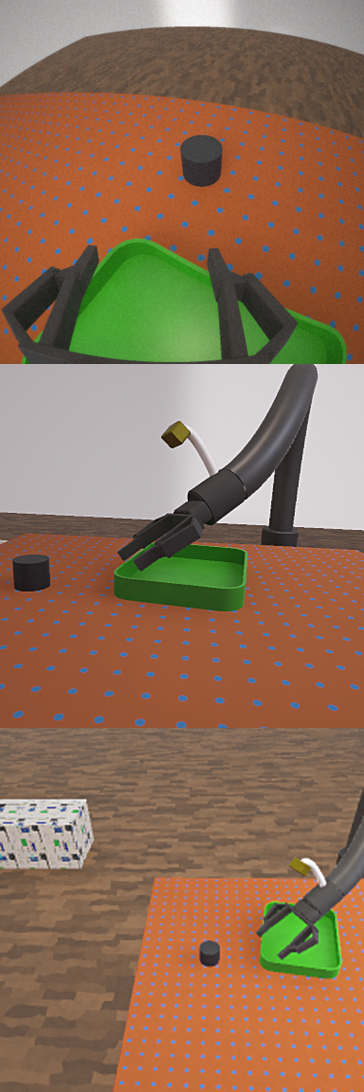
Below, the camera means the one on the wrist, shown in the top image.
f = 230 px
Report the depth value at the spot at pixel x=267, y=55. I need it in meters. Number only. 2.34
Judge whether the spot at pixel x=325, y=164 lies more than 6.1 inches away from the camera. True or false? true
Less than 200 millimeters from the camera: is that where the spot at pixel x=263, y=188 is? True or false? false
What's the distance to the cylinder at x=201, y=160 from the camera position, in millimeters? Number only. 230
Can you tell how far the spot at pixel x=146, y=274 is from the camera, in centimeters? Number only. 19
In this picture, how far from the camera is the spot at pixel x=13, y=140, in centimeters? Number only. 37
